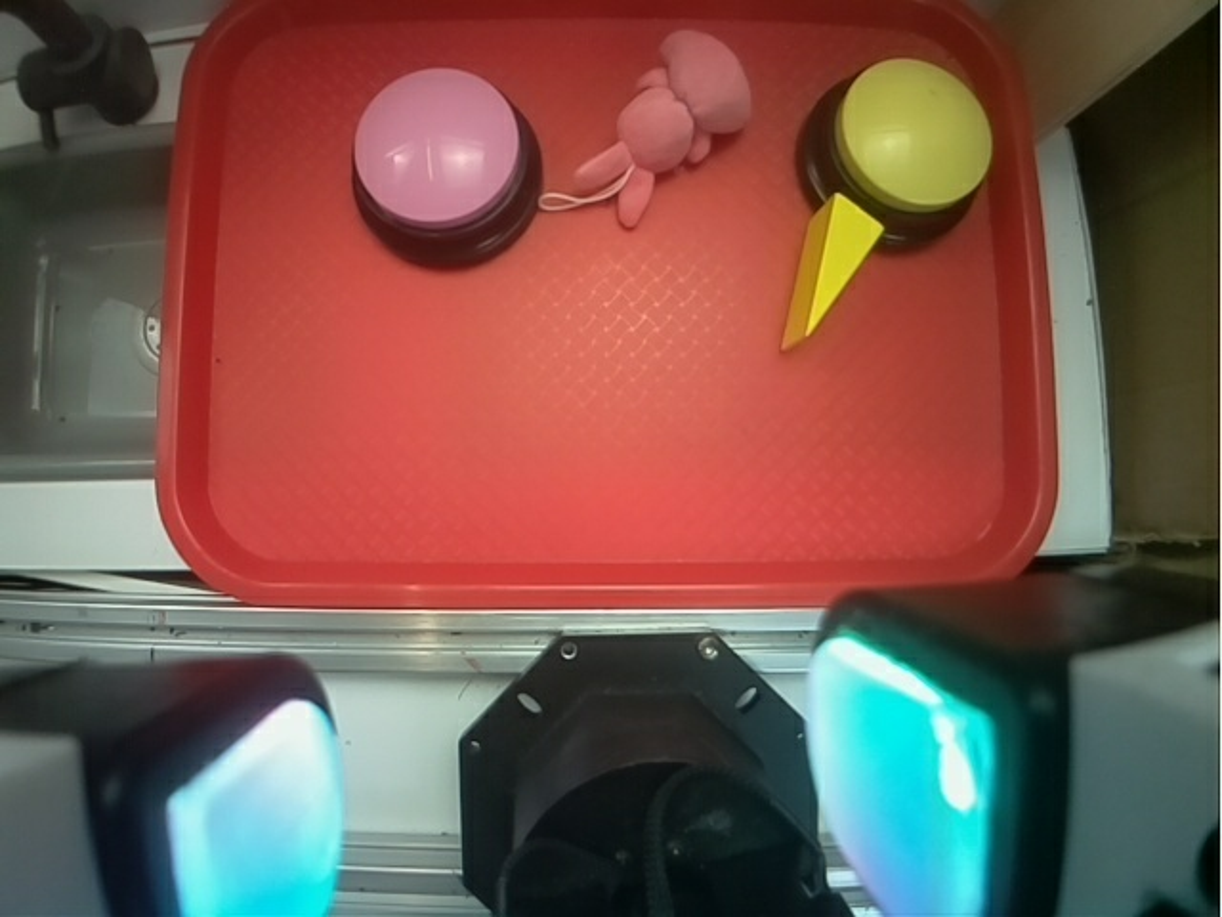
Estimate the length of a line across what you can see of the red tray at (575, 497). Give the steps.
True span ≈ 41.4 cm
Opposite edges: (165, 303), (1047, 303)
Apparent span = 1047 - 165 = 882 px
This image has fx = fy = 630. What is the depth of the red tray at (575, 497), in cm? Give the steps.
Distance from the camera = focal length × true span / apparent span = 630 × 41.4 / 882 = 29.6 cm
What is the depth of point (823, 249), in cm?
26.7
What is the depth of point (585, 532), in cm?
29.0
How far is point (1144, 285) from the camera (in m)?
0.294
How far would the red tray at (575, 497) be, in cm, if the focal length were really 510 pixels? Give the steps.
Distance from the camera = focal length × true span / apparent span = 510 × 41.4 / 882 = 23.9 cm
